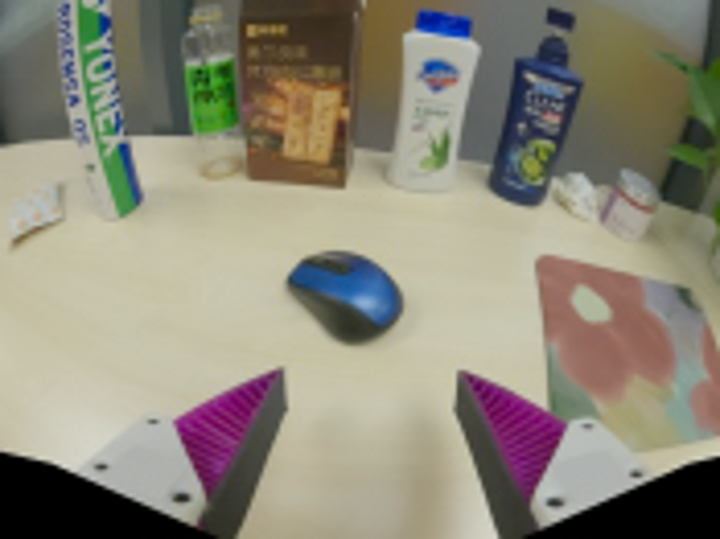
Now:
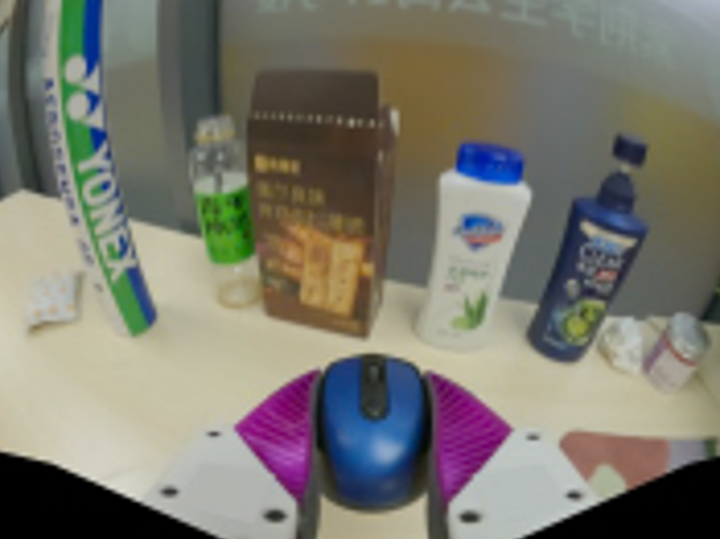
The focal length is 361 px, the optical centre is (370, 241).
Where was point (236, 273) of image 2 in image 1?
[219, 147]
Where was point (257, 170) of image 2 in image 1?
[248, 36]
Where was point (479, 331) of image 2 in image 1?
[445, 171]
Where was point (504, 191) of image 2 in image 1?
[457, 42]
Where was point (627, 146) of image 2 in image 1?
[557, 14]
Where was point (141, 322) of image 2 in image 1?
[130, 202]
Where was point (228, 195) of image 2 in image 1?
[217, 66]
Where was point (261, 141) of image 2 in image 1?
[253, 12]
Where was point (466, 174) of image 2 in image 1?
[425, 31]
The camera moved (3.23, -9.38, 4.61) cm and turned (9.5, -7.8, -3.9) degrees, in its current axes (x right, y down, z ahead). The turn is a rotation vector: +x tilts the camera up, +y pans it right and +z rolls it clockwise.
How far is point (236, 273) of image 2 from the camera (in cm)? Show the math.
In image 1: (219, 147)
Lens distortion: too large to triangulate
Estimated depth ≈ 37.1 cm
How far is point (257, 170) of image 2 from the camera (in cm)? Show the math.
In image 1: (248, 36)
Lens distortion: too large to triangulate
Estimated depth ≈ 29.8 cm
